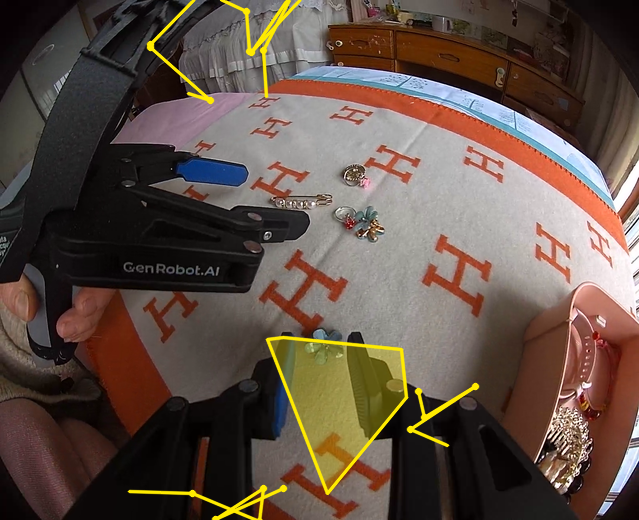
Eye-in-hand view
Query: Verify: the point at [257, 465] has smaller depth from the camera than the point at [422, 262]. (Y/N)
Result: Y
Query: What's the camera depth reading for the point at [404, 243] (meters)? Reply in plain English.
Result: Close to 0.162 m.
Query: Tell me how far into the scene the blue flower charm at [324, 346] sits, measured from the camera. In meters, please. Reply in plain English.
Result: The camera is 0.137 m from the blue flower charm at [324, 346].
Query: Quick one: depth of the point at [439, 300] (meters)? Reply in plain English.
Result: Depth: 0.140 m.
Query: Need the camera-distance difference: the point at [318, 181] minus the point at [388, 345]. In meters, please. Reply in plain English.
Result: About 0.071 m further away.
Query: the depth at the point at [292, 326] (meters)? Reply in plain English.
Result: 0.148 m from the camera.
